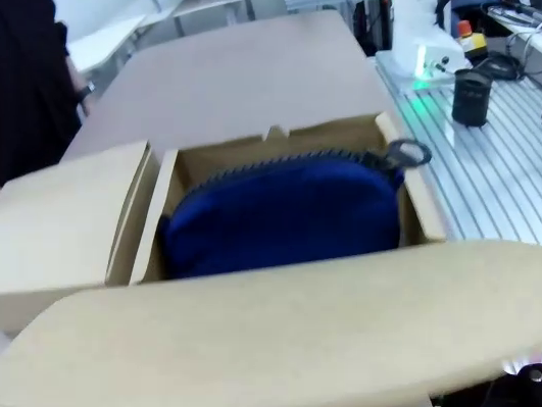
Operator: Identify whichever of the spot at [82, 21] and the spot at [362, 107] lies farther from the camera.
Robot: The spot at [82, 21].
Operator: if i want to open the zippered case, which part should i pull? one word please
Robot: zipper
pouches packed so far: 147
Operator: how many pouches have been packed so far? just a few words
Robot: 147 pouches
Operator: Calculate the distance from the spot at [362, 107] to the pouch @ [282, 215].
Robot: About 12.3 inches.
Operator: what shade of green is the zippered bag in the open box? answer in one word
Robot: blue
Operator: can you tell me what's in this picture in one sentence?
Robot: a blue zippered pouch sits in an open cardboard box on a table, with some equipment on a ridged metal surface off to the right.
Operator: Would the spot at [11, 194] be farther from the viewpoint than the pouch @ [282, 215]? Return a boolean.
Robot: True
